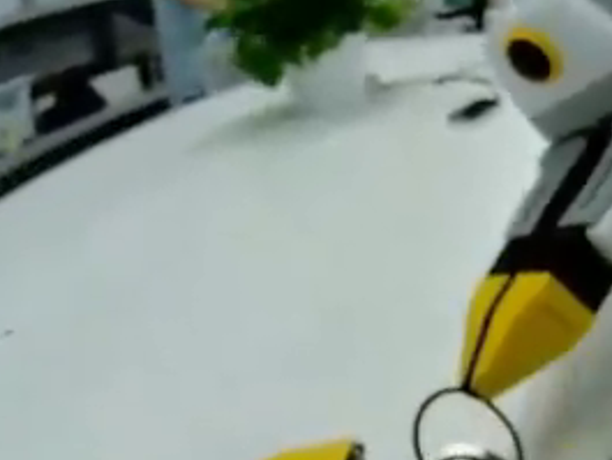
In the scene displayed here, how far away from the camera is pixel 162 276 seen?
415 millimetres

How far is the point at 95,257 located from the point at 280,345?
0.29 metres

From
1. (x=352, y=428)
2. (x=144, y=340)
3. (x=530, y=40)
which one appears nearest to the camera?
(x=530, y=40)

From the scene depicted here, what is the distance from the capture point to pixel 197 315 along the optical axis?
1.143ft

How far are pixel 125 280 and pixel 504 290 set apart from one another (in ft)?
1.15

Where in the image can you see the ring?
(469, 424)

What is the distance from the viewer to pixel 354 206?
45.1 cm

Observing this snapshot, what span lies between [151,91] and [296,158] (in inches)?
79.41

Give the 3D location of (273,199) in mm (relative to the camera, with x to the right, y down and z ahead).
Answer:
(-34, -30, 514)

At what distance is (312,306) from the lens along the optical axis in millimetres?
324

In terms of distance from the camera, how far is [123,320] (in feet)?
1.20

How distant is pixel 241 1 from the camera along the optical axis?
74.6 cm

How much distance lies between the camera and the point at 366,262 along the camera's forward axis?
0.36m

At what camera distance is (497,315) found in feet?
0.53

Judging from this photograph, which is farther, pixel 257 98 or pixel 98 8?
pixel 98 8

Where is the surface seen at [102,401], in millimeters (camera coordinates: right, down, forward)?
(-138, 104, 284)

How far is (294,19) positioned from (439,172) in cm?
41.0

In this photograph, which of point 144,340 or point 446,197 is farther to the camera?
point 446,197
